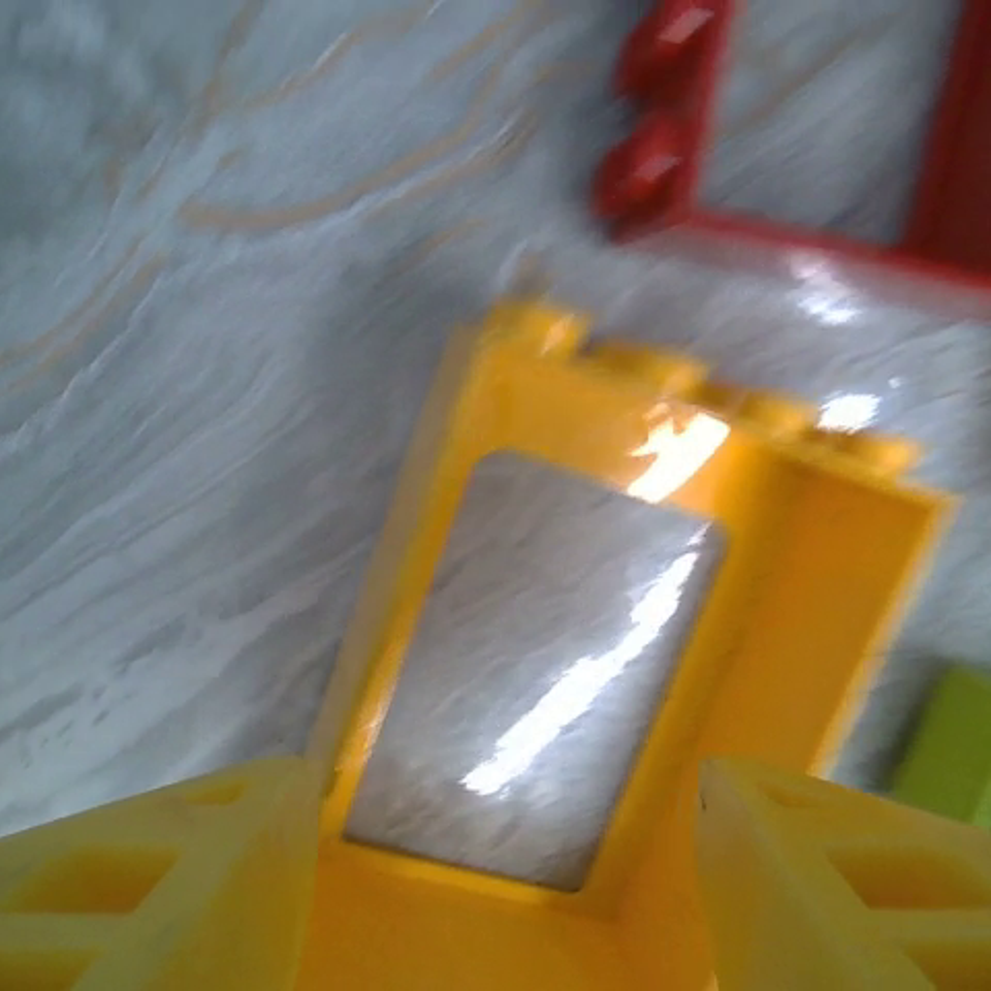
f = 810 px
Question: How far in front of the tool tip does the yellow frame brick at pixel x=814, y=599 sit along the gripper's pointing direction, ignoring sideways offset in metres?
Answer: 0.031

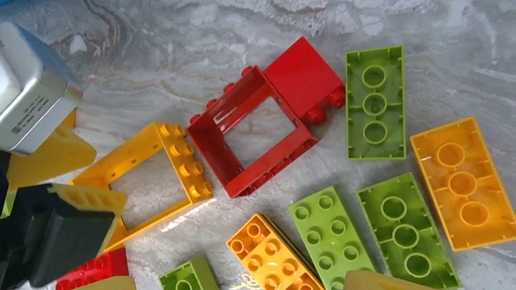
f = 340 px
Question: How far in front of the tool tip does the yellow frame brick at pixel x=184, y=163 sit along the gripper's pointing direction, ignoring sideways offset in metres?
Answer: 0.145

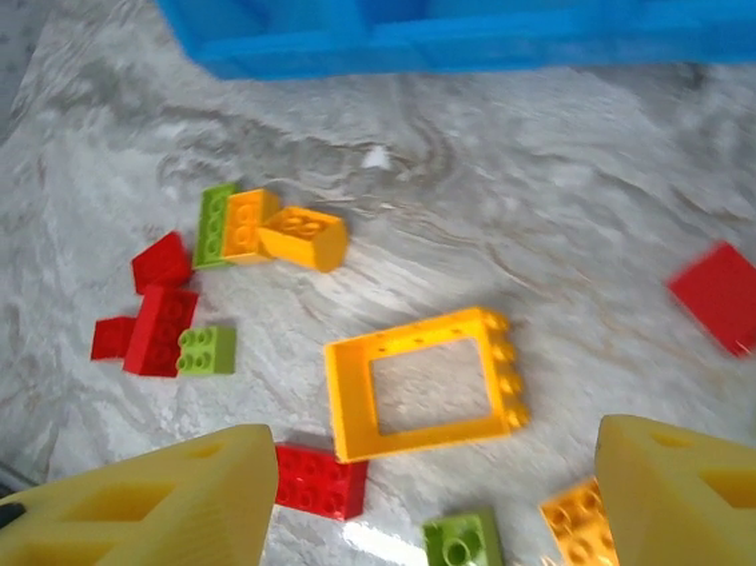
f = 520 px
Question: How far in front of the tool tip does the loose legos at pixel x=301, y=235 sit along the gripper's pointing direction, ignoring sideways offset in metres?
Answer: 0.230

